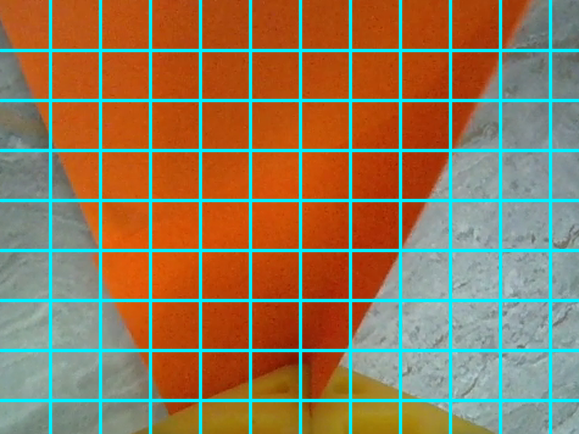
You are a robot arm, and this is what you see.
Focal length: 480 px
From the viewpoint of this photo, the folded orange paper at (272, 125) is 86 mm away.
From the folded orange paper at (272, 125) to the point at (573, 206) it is 91 mm.
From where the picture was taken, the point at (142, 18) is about 76 mm away.
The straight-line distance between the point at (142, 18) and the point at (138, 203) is 29 mm.
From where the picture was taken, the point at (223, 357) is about 85 mm away.
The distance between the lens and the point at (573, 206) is 127 mm.
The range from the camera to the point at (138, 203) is 79 mm.
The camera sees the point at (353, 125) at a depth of 93 mm.
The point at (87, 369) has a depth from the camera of 80 mm.
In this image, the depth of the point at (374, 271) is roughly 97 mm.
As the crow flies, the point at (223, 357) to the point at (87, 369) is 22 mm.
